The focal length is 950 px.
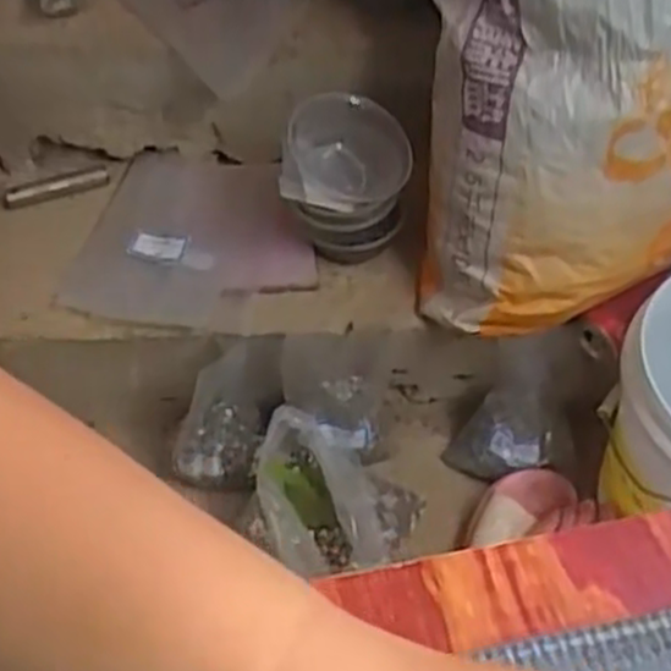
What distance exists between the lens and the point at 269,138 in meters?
1.131

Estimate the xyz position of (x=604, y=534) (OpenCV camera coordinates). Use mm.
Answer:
(87, 65, 311)

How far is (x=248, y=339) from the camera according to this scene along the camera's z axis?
0.981m

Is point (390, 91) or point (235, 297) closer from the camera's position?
point (235, 297)

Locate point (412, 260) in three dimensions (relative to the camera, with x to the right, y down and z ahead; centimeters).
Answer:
(8.5, -8.3, 105.4)

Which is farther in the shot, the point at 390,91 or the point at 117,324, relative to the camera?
the point at 390,91

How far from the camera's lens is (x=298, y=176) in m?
0.987

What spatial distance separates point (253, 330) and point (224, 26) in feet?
1.223

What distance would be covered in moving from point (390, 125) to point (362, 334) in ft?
0.721

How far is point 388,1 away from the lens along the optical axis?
106.5cm

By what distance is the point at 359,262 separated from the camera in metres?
1.053

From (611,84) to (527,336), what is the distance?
0.959ft

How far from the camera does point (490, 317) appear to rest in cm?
93.7

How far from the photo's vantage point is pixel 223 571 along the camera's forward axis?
0.221 meters

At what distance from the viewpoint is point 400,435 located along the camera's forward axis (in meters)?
1.124

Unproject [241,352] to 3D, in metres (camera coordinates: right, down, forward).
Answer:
(-0.098, 0.017, 0.989)

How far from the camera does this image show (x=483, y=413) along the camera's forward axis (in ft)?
3.490

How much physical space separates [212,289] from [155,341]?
0.082 metres

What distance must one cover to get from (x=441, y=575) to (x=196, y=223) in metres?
0.855

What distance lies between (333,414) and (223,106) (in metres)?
0.376
